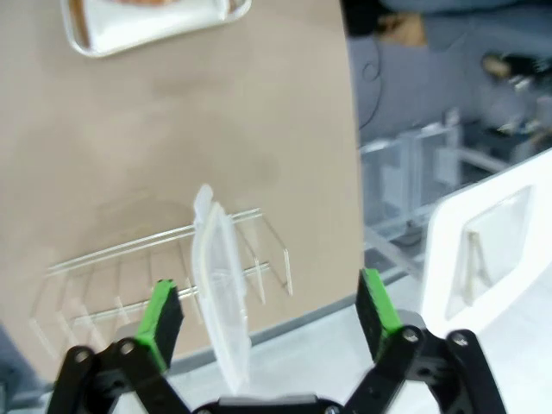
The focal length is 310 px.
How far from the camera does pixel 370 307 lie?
11.3 cm

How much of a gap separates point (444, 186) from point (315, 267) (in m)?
1.478

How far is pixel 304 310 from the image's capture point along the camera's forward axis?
1.551ft

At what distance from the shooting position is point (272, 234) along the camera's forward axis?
411mm

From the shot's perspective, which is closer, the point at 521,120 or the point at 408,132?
the point at 408,132

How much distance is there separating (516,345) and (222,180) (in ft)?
5.305

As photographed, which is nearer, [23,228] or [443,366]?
[443,366]

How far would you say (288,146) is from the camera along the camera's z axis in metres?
0.378

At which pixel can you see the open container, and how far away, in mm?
(147, 23), 282 mm

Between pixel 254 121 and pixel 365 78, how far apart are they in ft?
3.866

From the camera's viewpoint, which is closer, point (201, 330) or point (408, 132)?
point (201, 330)

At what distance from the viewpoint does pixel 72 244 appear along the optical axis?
33.2 cm

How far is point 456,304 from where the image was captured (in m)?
0.711

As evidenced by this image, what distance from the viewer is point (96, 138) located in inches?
12.06

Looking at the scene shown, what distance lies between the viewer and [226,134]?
0.352 metres

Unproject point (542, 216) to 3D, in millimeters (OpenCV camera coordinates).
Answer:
(902, 15, 805)

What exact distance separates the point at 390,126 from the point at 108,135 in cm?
141.0

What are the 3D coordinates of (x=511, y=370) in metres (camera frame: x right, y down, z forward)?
(1.087, 0.740, 1.035)
